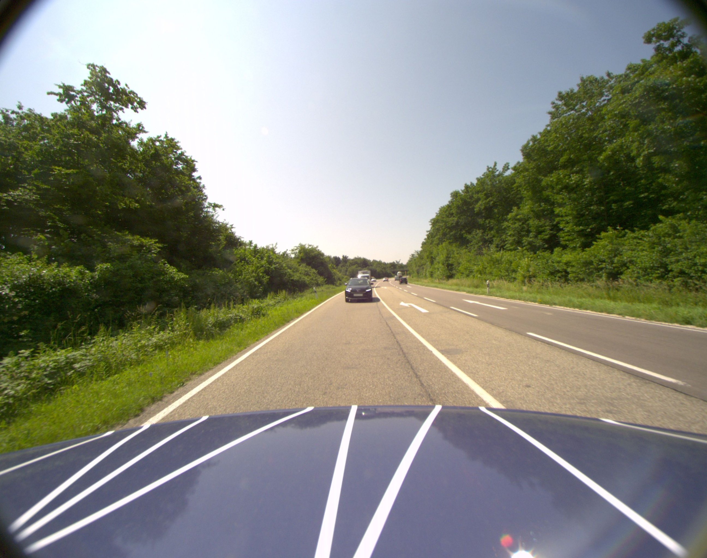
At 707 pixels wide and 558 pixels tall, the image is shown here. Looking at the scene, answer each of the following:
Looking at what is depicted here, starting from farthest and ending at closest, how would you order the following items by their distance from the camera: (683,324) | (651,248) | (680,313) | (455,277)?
(455,277) → (651,248) → (680,313) → (683,324)

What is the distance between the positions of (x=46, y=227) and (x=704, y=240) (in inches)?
1117

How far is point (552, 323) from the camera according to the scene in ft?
27.4

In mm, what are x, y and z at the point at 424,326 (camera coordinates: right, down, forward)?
(2390, 1541, 8491)

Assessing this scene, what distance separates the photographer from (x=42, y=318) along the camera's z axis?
6344 millimetres

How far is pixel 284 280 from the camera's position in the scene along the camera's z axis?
24441mm

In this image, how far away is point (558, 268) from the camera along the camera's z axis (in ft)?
57.1

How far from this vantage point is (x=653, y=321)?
7543 millimetres

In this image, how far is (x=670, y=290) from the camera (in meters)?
10.7

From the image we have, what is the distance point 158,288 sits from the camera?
988cm

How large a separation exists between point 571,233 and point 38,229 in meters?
43.4

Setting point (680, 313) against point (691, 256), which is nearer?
point (680, 313)

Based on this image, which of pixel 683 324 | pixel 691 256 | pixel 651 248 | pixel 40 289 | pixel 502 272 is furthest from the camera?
pixel 502 272

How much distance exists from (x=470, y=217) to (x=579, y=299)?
42.6 meters

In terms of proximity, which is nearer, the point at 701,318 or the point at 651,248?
the point at 701,318

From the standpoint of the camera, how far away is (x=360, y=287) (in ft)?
56.2

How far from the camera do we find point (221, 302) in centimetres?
1468

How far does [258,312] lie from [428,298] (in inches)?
485

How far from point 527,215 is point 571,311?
29.4 meters

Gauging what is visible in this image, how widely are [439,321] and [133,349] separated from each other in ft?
30.3

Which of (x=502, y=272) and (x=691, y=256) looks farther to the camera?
(x=502, y=272)

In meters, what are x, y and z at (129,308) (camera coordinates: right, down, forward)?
(-7.76, 0.93, 8.56)

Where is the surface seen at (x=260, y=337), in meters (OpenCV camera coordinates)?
(-2.88, 1.69, 7.54)
